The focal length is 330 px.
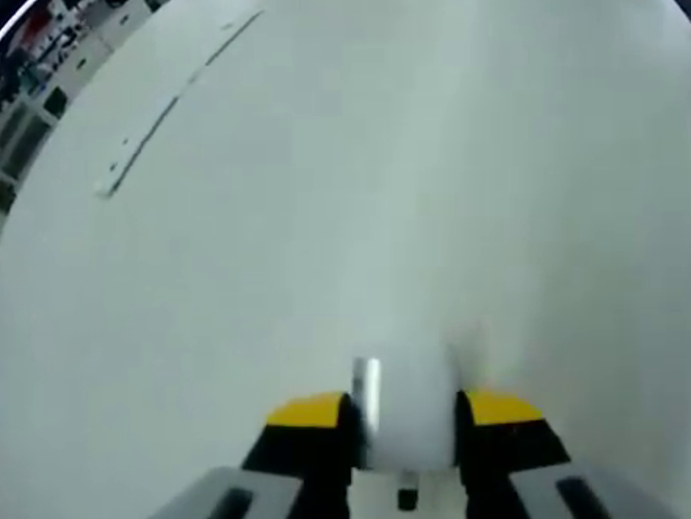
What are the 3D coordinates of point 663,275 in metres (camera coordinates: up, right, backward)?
(-0.012, 0.166, -0.113)

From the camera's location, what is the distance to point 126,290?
0.217 m

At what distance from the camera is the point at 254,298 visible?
17.9cm

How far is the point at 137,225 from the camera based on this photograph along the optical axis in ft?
0.788

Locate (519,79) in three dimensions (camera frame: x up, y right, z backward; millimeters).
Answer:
(129, 120, -185)

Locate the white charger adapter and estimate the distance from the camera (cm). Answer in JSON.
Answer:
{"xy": [409, 416], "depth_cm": 9.3}

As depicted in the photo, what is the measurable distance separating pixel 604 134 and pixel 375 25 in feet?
0.739

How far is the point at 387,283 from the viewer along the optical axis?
160mm

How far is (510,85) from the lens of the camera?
18.5 centimetres

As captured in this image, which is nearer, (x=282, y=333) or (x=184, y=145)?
(x=282, y=333)

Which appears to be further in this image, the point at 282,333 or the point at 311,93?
the point at 311,93

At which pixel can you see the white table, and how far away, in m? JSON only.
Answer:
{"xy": [441, 162], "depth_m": 0.177}

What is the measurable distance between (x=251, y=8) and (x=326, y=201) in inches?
15.69

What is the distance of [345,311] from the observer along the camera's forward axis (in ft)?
0.530

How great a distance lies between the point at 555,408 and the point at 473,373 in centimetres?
4.3

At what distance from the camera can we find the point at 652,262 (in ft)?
0.386

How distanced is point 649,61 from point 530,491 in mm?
344

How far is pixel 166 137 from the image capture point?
10.94 inches

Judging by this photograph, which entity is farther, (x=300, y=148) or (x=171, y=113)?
(x=171, y=113)
